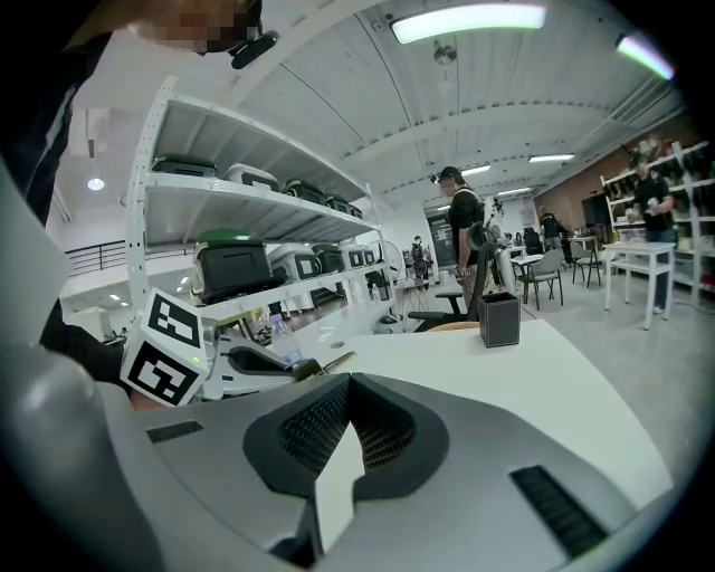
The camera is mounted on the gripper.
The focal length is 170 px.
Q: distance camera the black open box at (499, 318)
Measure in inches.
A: approximately 13 inches
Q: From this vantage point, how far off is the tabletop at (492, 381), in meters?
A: approximately 0.25 meters
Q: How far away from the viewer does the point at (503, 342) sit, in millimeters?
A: approximately 324 millimeters
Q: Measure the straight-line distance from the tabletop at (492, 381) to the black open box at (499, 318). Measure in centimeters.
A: approximately 15 centimeters
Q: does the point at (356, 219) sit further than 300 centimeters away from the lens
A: no
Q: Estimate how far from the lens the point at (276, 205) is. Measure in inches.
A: approximately 28 inches
